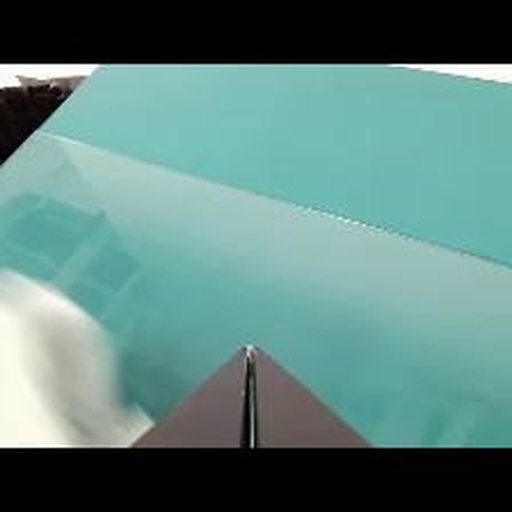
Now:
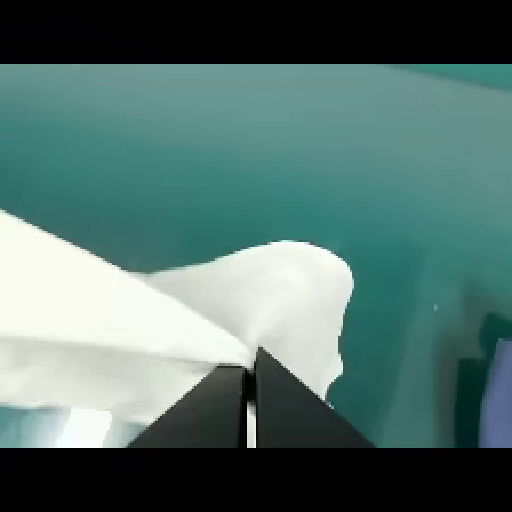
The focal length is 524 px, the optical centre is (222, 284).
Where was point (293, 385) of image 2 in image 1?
on the gripper
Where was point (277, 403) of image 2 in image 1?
on the gripper
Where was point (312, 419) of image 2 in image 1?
on the gripper
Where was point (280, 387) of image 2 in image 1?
on the gripper
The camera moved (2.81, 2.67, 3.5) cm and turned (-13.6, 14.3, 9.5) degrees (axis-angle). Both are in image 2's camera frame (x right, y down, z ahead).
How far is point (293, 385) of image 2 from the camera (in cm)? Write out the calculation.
Match in image 1: it moves with the camera, so can't triangulate
Depth ≈ 13.7 cm
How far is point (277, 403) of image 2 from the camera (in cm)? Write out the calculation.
Match in image 1: it moves with the camera, so can't triangulate
Depth ≈ 13.0 cm
